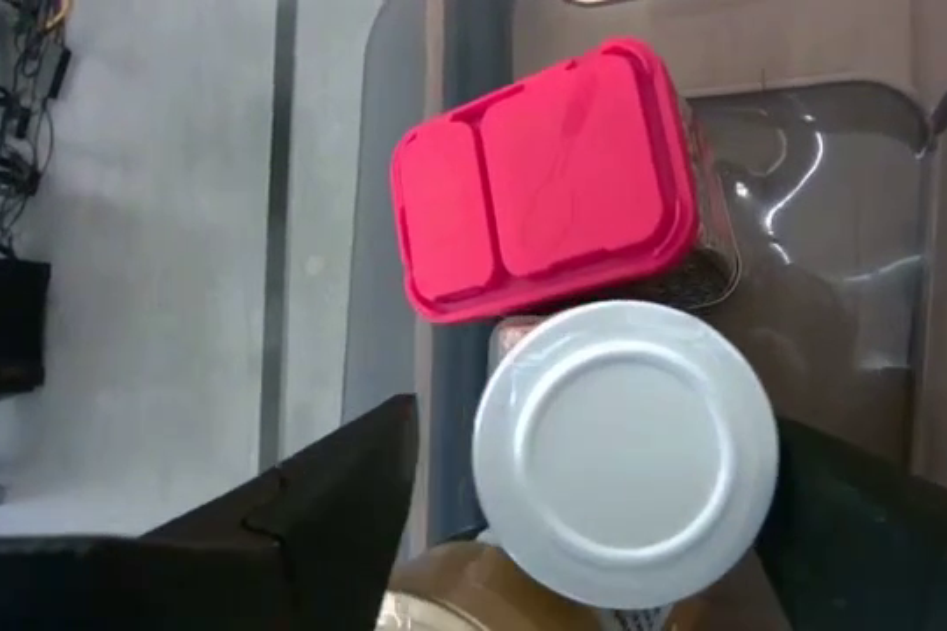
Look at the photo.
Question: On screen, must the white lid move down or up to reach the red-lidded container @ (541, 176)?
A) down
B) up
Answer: B

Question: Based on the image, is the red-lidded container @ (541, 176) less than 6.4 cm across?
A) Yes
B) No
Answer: A

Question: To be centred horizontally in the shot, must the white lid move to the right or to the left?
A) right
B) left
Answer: B

